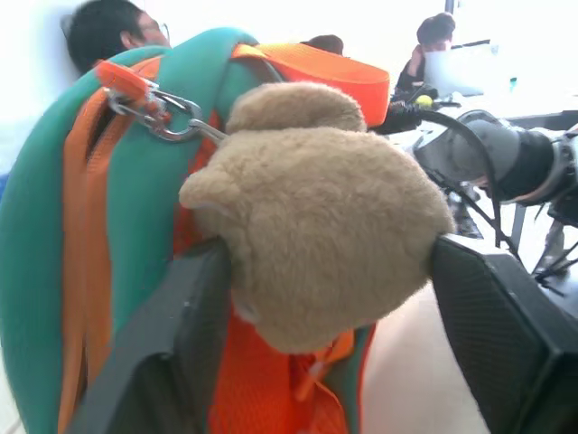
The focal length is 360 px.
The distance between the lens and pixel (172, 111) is 10.7 cm.
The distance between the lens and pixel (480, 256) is 7.6 cm.
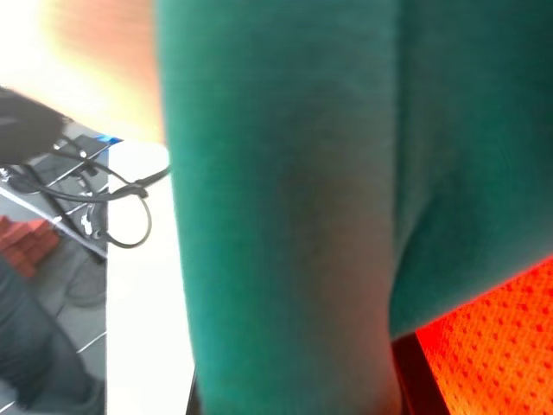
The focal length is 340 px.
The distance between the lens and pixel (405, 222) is 6.7 cm.
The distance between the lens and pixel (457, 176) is 6.8 cm.
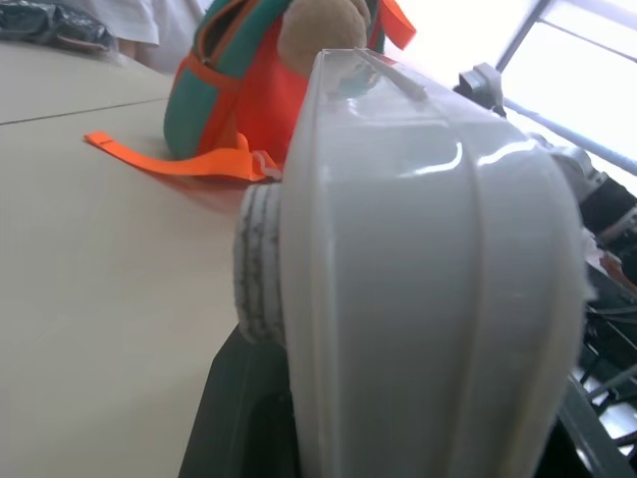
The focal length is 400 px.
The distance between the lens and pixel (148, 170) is 35.3 cm.
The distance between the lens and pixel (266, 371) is 6.2 cm.
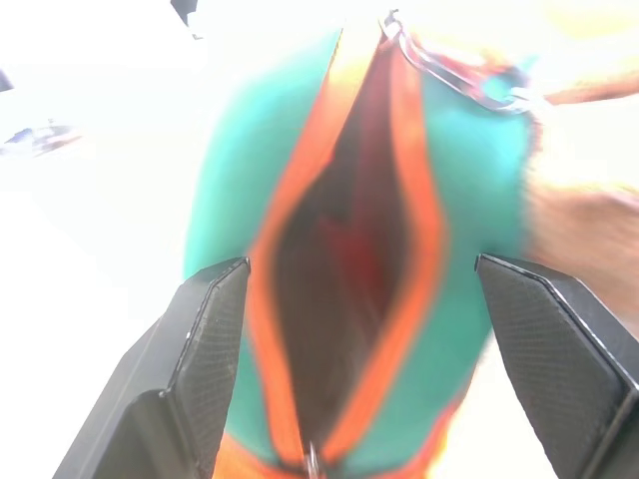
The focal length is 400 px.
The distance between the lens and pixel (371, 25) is 9.2 cm.
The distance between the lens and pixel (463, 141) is 9.6 cm.
